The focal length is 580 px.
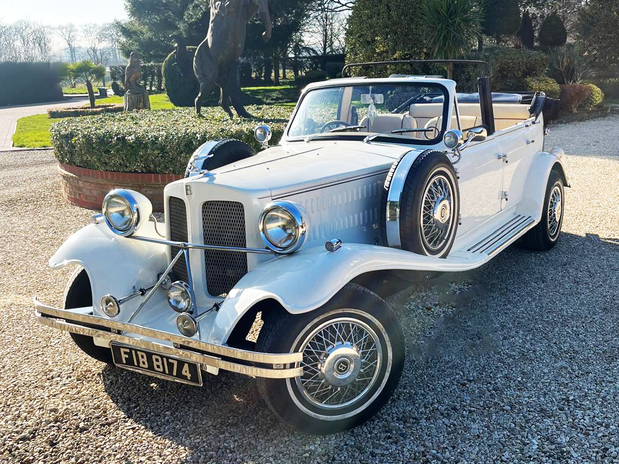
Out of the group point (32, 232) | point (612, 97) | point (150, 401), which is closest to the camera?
point (150, 401)

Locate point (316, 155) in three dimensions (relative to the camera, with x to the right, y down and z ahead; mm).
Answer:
(54, -570, 4344)

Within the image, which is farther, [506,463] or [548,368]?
[548,368]

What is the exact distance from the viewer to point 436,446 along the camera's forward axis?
3.14 m

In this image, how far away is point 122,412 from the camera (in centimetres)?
360

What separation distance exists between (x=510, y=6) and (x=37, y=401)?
2459 centimetres

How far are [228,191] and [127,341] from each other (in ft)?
3.41

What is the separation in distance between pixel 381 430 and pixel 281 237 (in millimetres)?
1242

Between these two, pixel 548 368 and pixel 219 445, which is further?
pixel 548 368

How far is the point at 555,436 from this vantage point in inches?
125

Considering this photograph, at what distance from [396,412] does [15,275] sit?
179 inches

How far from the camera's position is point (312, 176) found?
12.4ft

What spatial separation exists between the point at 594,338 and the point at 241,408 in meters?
2.66

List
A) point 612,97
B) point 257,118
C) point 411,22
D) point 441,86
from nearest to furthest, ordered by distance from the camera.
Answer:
point 441,86, point 257,118, point 411,22, point 612,97

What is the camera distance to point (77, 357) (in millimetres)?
4378

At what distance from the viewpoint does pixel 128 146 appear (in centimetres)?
807

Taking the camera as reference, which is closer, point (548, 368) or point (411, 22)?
point (548, 368)

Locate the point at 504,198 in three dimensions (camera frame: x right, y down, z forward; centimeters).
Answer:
(190, -32, 562)

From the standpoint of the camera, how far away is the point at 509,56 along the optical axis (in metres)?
19.0

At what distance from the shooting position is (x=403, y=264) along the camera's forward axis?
351cm

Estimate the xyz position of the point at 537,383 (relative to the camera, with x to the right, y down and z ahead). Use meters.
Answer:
(1.47, 0.98, 3.71)

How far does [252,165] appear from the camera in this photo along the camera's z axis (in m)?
4.16

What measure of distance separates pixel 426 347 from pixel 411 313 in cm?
64
